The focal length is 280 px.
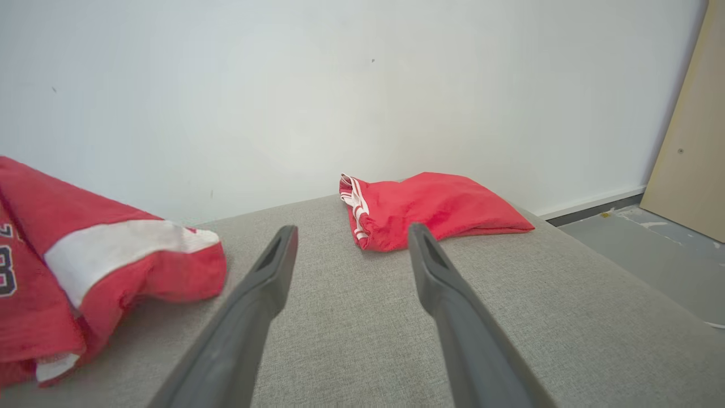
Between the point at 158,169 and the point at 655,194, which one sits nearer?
the point at 158,169

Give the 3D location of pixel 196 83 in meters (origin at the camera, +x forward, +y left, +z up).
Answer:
(0.488, 0.303, 0.256)

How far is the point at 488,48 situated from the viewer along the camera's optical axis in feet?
1.897

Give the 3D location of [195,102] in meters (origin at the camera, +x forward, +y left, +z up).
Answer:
(0.501, 0.311, 0.225)

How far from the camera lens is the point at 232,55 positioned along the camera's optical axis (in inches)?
19.07

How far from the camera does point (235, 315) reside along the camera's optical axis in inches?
2.73

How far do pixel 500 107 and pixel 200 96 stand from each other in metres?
0.641

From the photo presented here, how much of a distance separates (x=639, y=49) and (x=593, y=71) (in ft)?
0.499

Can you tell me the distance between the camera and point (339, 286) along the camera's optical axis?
0.264 m

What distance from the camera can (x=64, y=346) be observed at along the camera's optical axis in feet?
0.558

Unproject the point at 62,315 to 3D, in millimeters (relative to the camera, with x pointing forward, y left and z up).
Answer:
(171, 201, -61)

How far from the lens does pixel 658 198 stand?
79.2cm

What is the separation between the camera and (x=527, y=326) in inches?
8.36

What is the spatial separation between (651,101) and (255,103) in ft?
3.424

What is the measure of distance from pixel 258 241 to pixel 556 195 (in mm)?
835

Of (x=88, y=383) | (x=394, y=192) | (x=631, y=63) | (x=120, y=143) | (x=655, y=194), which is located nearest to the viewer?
(x=88, y=383)

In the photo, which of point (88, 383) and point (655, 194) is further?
point (655, 194)

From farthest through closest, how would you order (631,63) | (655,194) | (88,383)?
(655,194)
(631,63)
(88,383)

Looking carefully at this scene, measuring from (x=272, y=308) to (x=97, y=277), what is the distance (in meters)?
0.187

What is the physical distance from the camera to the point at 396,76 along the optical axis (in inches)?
22.15

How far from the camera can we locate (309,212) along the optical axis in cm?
41.1

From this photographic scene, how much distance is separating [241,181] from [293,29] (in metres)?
0.306

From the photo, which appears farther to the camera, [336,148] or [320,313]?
[336,148]
